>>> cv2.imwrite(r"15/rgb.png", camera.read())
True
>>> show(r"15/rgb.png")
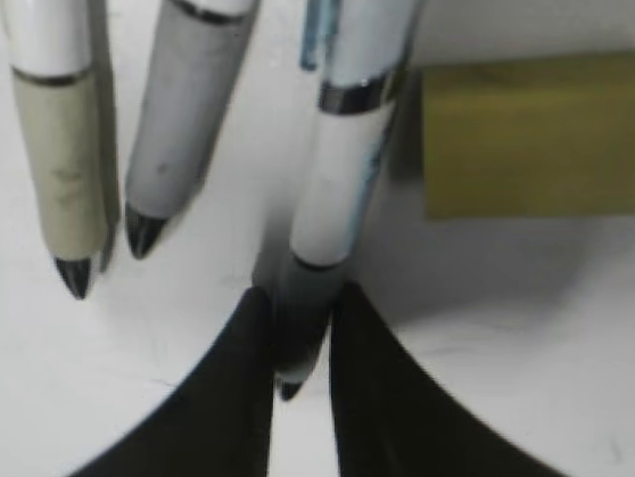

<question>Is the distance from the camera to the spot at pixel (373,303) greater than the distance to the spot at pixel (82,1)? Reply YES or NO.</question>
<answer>YES</answer>
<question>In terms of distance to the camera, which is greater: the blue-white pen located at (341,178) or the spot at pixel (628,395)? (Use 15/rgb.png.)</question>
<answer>the spot at pixel (628,395)</answer>
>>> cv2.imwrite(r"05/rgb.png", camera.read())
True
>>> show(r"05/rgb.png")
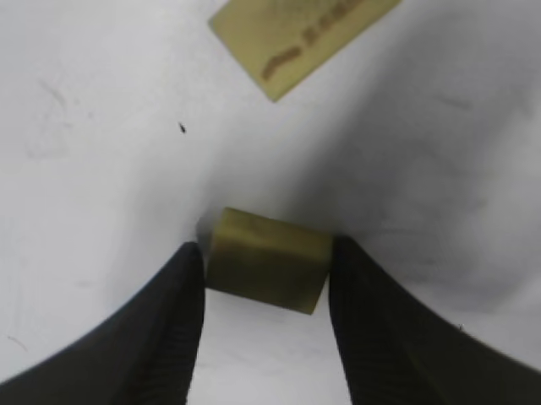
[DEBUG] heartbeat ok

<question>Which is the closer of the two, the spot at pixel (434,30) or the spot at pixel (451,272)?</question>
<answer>the spot at pixel (434,30)</answer>
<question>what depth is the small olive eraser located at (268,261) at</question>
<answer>11.3 cm</answer>
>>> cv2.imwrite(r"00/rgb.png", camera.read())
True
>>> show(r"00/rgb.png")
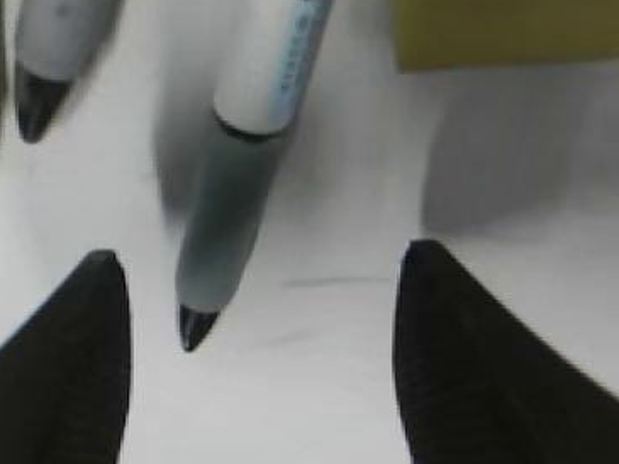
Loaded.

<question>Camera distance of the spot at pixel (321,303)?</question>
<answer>15.2 cm</answer>
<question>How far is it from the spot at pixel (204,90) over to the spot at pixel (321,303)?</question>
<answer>4.9 cm</answer>
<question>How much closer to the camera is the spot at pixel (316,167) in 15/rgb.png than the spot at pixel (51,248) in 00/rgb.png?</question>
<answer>6.3 cm</answer>
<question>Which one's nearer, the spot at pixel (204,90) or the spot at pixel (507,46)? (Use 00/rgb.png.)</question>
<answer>the spot at pixel (507,46)</answer>
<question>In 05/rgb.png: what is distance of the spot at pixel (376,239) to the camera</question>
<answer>11.7 cm</answer>
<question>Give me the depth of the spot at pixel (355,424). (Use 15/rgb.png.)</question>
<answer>9.0 cm</answer>
